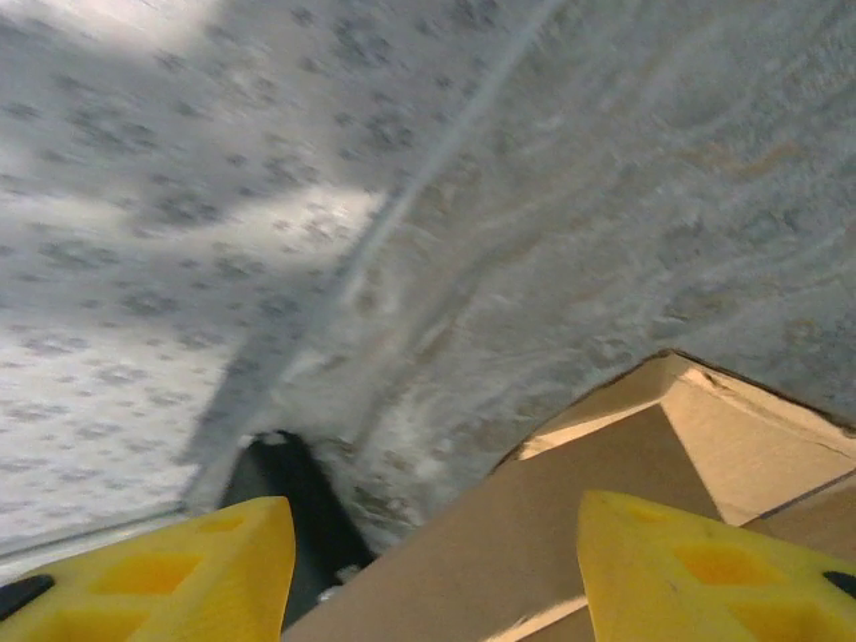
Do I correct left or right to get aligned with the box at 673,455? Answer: Right.
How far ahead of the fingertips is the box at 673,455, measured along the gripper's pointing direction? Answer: 5.3 cm.
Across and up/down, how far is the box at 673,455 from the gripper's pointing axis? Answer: Right 7.1 cm / down 3.0 cm.
